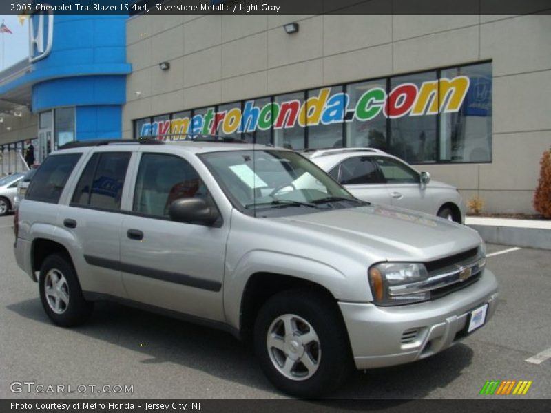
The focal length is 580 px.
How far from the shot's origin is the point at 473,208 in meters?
12.9

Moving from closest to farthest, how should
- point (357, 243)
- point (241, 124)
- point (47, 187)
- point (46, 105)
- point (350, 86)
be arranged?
point (357, 243), point (47, 187), point (350, 86), point (241, 124), point (46, 105)

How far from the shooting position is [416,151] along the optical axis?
14.5 meters

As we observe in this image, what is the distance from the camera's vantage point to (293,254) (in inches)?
154

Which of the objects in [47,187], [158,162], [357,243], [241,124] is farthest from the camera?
[241,124]

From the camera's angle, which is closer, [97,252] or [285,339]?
[285,339]

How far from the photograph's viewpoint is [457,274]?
401 cm

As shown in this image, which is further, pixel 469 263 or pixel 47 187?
pixel 47 187

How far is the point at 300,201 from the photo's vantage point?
4770 millimetres

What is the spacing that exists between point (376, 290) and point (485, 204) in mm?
10203

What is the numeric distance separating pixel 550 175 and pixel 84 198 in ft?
30.4

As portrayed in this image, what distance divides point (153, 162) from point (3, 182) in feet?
53.8

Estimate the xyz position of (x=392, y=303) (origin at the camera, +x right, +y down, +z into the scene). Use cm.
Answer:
(73, 60, 364)

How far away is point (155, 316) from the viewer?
6184 mm

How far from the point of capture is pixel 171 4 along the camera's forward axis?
877 inches

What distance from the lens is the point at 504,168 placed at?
1264cm

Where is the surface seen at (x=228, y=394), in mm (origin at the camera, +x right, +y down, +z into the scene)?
(-331, 1318, 4090)

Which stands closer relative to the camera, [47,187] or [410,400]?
[410,400]

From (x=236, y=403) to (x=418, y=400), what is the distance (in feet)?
4.02

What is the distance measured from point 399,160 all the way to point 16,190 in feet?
47.9

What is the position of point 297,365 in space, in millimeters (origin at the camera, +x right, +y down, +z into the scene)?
(149, 1095, 4000)

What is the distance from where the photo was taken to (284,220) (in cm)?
424

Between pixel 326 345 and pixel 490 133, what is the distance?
34.8 feet
